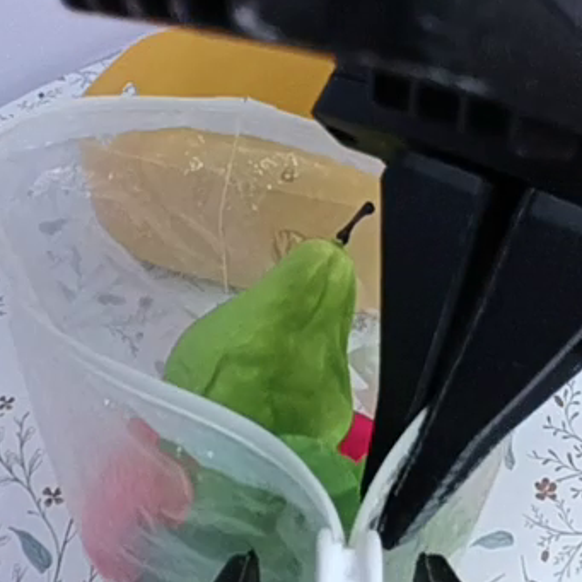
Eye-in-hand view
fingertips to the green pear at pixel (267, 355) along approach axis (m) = 0.087
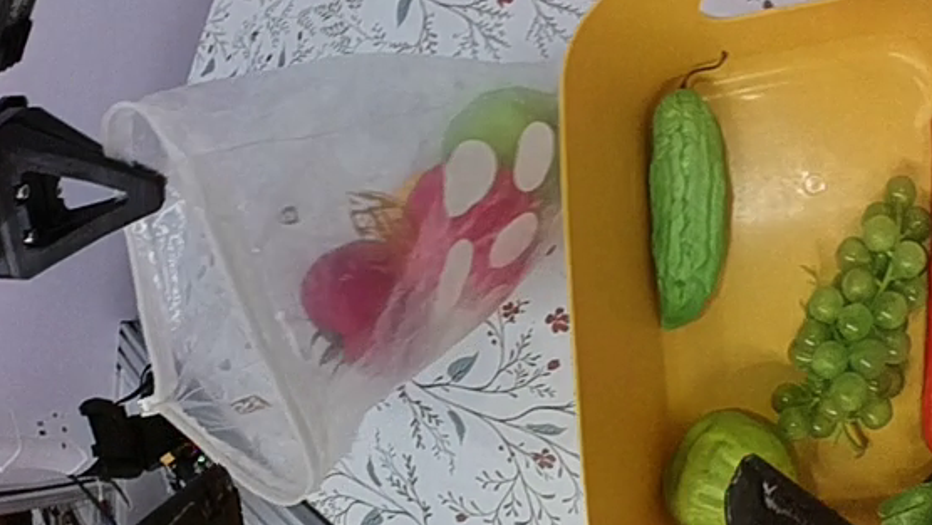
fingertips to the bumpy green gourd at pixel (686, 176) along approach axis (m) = 0.198
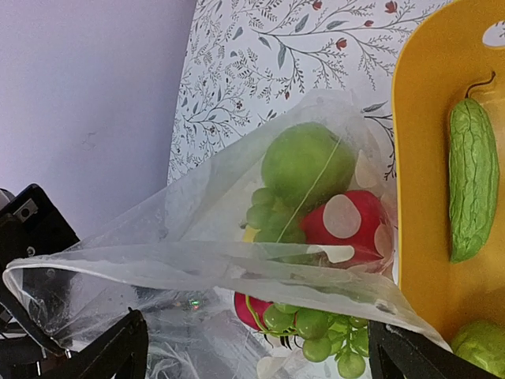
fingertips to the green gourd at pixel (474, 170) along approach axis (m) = 0.074
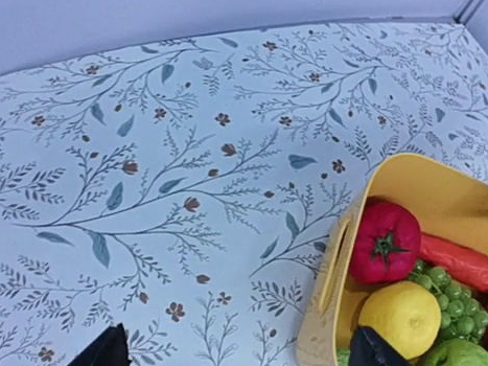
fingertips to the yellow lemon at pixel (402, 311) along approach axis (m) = 0.119
